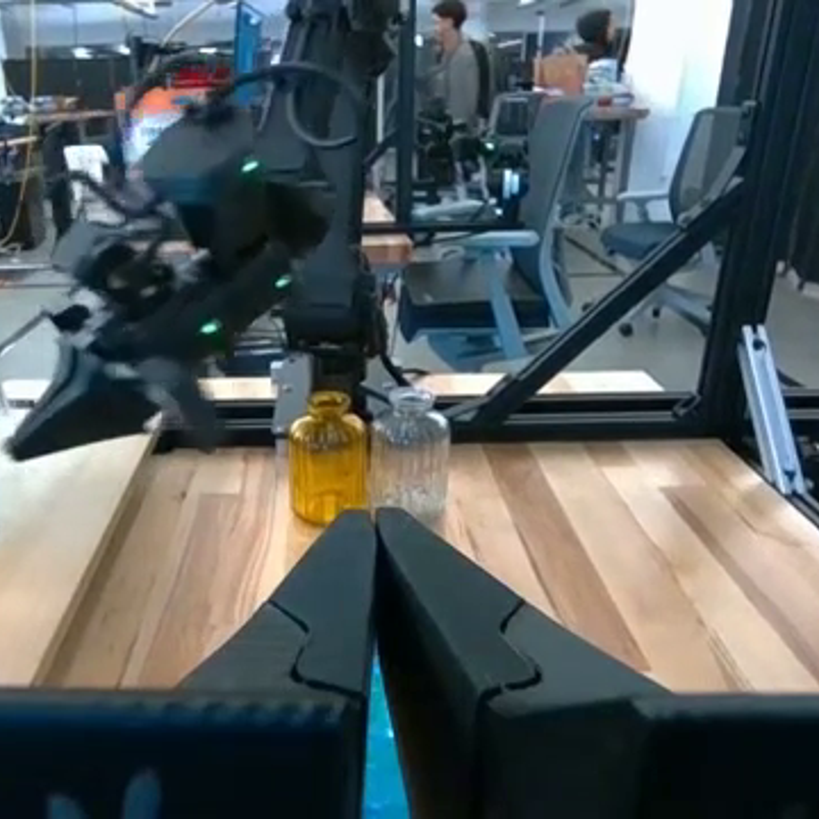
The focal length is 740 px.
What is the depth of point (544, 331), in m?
2.076
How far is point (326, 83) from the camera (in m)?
0.545
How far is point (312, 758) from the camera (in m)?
0.035
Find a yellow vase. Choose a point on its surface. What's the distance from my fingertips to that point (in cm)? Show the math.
Where the fingertips would meet: pixel (380, 544), depth ≈ 11.0 cm
Yellow vase: pixel (331, 433), depth ≈ 56.8 cm
Ahead = object depth - fingertip depth = 56.8 - 11.0 = 45.8 cm
Right of the fingertips ≈ 0.5 cm
Down from the fingertips ≈ -0.6 cm
Straight-line distance = sqrt(ahead^2 + right^2 + down^2) = sqrt(45.8^2 + 0.5^2 + (-0.6)^2) = 45.8 cm
